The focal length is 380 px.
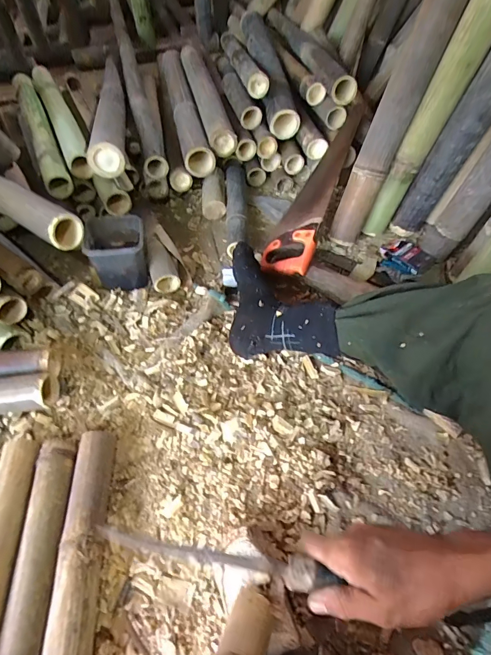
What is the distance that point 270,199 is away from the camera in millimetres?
978

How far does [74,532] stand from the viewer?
1.606ft

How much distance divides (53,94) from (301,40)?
2.384 ft

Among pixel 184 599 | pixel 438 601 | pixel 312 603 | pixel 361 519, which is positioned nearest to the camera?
pixel 438 601

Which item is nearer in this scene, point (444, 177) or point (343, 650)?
point (343, 650)

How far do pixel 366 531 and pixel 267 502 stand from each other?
23.8 cm

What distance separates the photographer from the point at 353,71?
1.092 meters

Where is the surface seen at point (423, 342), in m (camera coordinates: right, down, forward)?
(0.237, 0.019, 0.508)

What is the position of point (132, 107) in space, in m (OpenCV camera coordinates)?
(-0.306, -0.596, 1.032)

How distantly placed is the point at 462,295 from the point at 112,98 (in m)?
1.003

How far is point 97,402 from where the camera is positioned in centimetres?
65.1

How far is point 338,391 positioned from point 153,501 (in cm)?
34.8

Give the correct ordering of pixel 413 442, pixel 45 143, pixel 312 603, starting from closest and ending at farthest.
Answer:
pixel 312 603, pixel 413 442, pixel 45 143

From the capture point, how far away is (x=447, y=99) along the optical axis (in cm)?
72.1

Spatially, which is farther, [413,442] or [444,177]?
[444,177]

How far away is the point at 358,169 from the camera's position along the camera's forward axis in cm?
77.6

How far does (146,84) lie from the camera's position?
46.72 inches

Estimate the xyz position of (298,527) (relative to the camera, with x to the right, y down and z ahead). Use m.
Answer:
(0.073, 0.278, 0.530)

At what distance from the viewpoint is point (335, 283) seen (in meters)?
0.751

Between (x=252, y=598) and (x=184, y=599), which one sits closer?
(x=252, y=598)

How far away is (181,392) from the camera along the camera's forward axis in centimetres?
65.7

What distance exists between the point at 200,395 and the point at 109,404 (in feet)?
0.506

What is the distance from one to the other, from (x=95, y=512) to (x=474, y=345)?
0.545 meters
